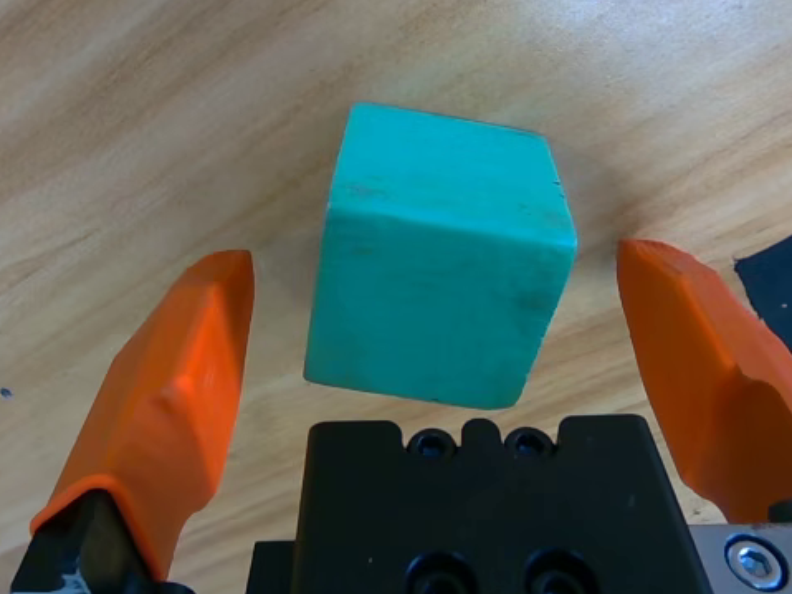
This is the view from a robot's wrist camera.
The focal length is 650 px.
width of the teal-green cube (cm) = 4
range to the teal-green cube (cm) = 10
